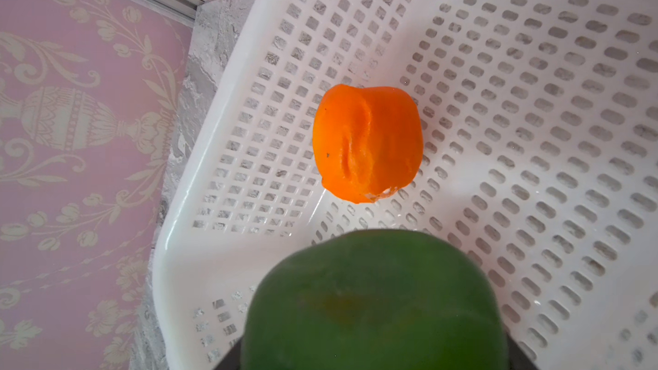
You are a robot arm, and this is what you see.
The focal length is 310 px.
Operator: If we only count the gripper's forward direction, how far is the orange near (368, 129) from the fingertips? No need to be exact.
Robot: 99 millimetres.
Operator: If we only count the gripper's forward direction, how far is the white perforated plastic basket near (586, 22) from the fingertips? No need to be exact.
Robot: 129 millimetres.
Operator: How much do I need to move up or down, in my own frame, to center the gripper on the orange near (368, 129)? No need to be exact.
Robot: 22 millimetres up.
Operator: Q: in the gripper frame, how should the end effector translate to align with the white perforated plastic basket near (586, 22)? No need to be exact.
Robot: 123 millimetres right and 71 millimetres up.
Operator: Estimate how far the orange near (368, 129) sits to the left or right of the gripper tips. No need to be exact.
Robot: 2 millimetres left.
